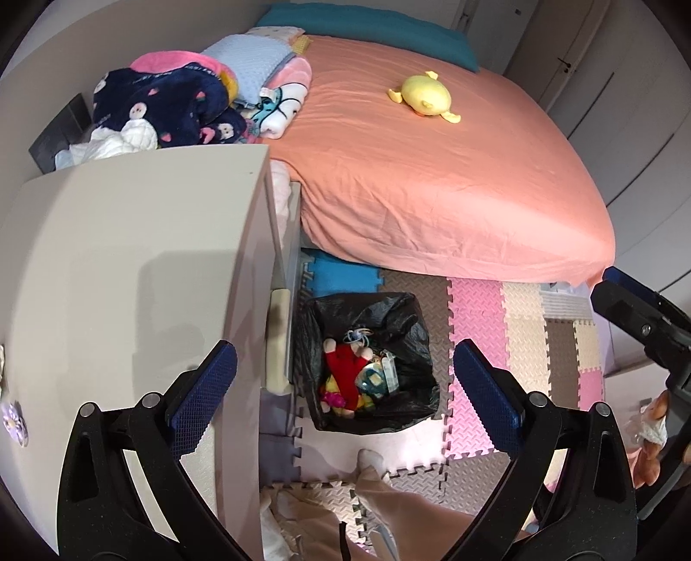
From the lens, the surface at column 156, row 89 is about 27 centimeters away.
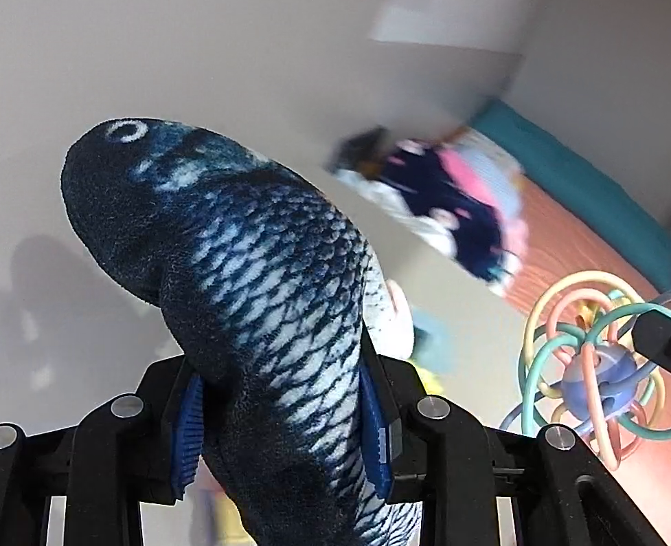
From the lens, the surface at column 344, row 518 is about 9 centimeters away.
